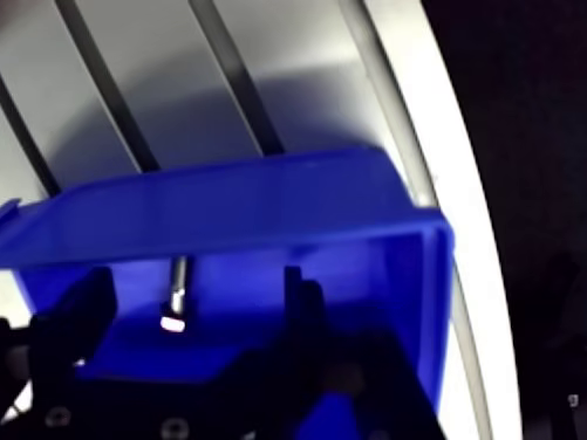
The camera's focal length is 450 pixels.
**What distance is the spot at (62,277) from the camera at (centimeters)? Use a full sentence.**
The spot at (62,277) appears at a camera distance of 18.4 cm.

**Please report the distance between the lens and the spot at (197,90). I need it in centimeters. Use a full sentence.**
The spot at (197,90) appears at a camera distance of 16.6 cm.

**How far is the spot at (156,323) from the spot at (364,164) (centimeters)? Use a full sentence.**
The real-world distance between the spot at (156,323) and the spot at (364,164) is approximately 12.7 cm.

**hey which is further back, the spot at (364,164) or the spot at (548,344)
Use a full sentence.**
Comparing how far the spot at (364,164) and the spot at (548,344) are from the camera, the farther is the spot at (548,344).

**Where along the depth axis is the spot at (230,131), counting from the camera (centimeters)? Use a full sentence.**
The camera depth at the spot at (230,131) is 17.2 cm.

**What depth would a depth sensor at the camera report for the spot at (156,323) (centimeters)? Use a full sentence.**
In camera coordinates, the spot at (156,323) has a depth of 20.7 cm.

